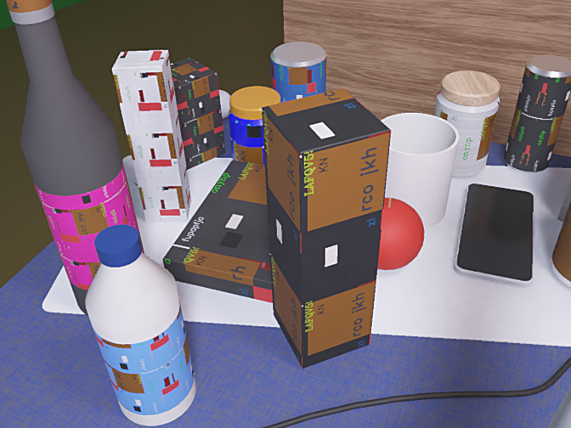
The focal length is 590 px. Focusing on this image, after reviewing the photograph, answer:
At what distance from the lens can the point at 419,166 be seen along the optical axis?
0.608 meters

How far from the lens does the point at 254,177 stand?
698mm

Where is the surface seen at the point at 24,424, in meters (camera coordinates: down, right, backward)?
(0.174, -0.217, -0.484)

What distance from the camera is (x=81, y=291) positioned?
21.70 inches

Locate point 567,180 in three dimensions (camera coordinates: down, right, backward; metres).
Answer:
(-0.040, 0.338, -0.727)

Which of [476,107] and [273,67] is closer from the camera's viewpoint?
[476,107]

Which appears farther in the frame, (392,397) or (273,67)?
(273,67)

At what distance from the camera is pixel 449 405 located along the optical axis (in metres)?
0.491

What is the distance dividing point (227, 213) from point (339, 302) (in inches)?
8.13

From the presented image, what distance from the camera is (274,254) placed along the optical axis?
1.652 feet

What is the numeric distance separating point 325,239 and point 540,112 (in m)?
0.385

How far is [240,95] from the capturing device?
71.6 cm

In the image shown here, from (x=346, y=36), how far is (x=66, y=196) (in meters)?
0.767

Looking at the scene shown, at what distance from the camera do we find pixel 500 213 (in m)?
0.668

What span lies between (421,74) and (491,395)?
0.730 m

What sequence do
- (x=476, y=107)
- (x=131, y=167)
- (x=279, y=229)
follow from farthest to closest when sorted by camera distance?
1. (x=131, y=167)
2. (x=476, y=107)
3. (x=279, y=229)

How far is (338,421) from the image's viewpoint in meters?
0.481

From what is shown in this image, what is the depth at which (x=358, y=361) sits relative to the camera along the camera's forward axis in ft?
1.730

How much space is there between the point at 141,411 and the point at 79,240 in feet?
0.502

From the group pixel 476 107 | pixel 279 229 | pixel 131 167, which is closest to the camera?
pixel 279 229

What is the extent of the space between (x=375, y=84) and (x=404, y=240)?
639mm

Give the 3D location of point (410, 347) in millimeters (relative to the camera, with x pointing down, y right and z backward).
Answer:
(120, 112, -538)
